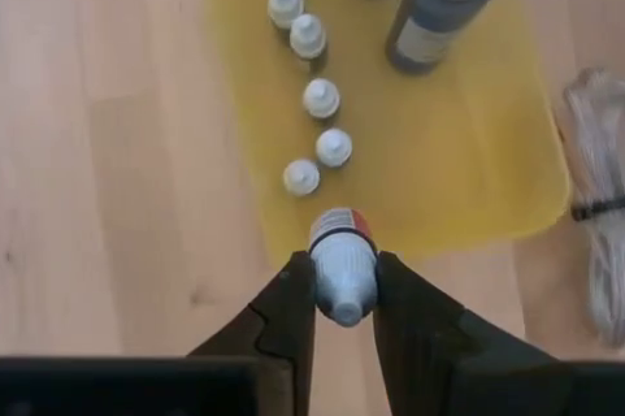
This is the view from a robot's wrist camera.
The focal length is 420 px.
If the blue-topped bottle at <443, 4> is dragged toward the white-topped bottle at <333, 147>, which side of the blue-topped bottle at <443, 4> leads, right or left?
left
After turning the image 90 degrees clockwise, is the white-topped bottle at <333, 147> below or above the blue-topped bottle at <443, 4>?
above
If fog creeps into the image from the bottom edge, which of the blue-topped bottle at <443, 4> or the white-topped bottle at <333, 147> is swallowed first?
the white-topped bottle
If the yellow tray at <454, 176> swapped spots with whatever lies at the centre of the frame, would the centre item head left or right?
right
